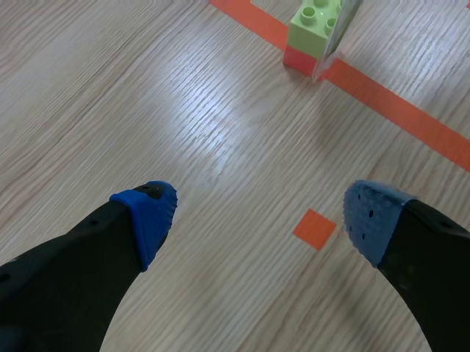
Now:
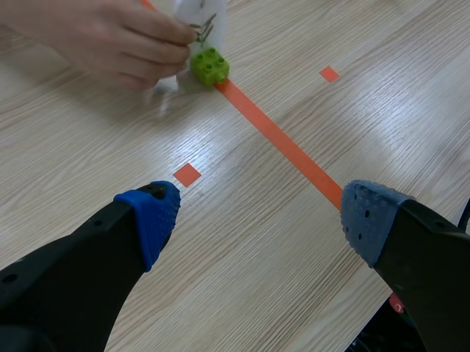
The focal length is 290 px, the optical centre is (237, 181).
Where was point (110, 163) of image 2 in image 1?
[189, 234]
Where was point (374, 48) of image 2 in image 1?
out of view
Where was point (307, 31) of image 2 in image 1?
out of view
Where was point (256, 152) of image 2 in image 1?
[410, 169]
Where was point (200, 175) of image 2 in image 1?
[333, 227]
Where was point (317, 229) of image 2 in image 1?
out of view
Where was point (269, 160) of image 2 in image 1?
[435, 178]
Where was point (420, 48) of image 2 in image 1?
out of view
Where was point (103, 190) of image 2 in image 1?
[191, 282]
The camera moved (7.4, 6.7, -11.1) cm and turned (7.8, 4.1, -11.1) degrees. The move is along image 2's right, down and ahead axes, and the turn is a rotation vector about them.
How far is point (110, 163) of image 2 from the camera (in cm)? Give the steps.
Match in image 1: (189, 234)
Lens distortion: small
Without the rotation = (189, 234) rotated by (-7.8, -4.1, 11.1) degrees = (152, 264)
Shift in y = 264 - 163 = 101 px
Pixels from centre = 264 - 181 = 83 px
Depth = (focal length × move down - pixels from centre × move ahead) / shift = (290 × 6.7 - 83 × (-11.1)) / 101 = (1943 - (-921.3)) / 101 = 2864.3 / 101 = 28.4 cm
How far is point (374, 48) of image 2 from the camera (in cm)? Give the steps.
Match in image 1: out of view, so can't triangulate
Depth by eye ≈ 36.7 cm
